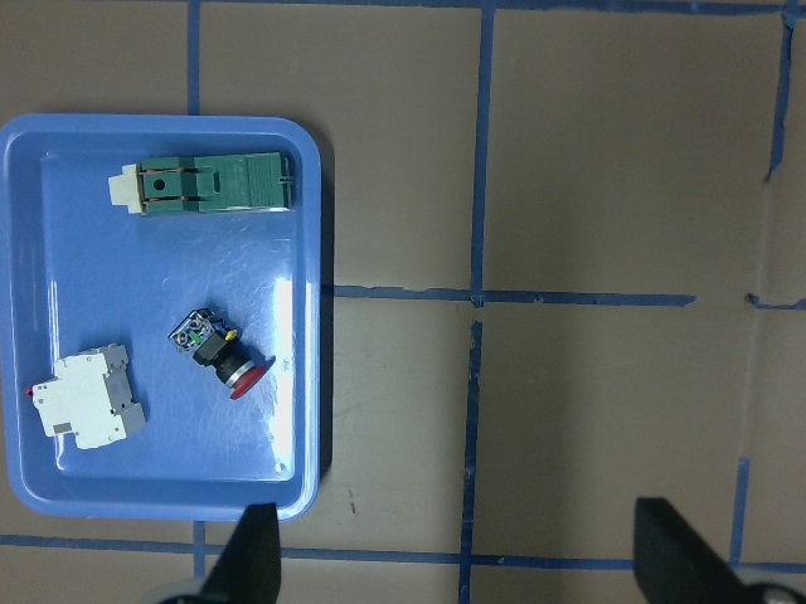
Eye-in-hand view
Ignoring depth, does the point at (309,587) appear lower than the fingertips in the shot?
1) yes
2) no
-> 1
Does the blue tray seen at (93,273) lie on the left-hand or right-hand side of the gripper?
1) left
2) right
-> 1
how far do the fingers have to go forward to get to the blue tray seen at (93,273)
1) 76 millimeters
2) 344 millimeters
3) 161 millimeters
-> 2
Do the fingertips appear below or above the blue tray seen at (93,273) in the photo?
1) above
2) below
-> 2
